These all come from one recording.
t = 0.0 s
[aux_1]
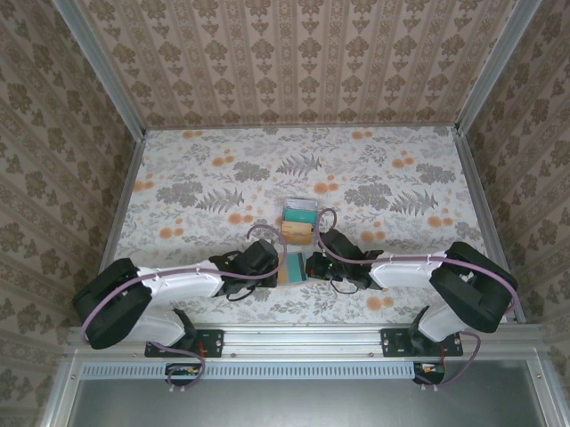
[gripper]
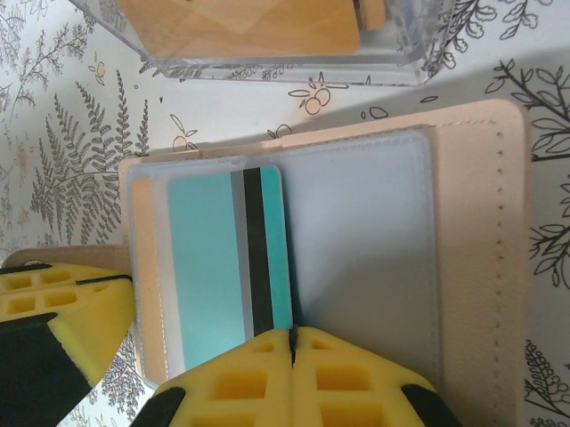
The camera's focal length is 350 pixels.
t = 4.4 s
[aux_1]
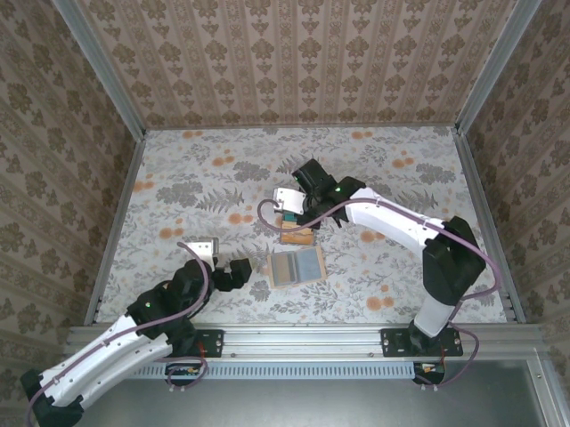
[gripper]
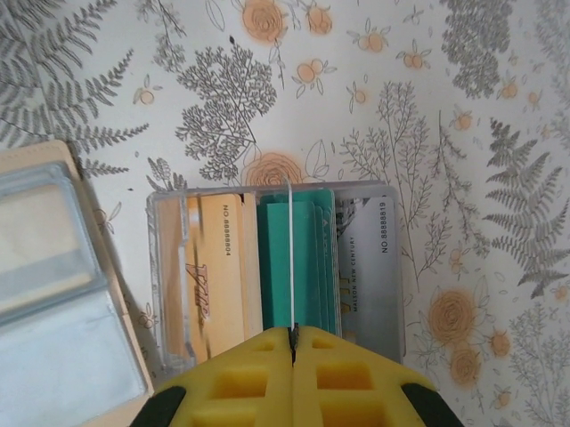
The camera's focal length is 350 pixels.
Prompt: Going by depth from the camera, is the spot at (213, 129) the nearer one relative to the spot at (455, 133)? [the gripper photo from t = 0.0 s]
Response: nope

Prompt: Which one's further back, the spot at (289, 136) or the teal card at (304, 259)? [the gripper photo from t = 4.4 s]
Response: The spot at (289, 136).

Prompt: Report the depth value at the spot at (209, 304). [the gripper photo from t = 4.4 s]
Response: About 176 mm.

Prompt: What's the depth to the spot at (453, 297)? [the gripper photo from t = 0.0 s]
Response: I'd say 76 mm.

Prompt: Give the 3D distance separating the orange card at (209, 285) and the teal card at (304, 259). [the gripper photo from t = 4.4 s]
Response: Somewhere around 50 mm.

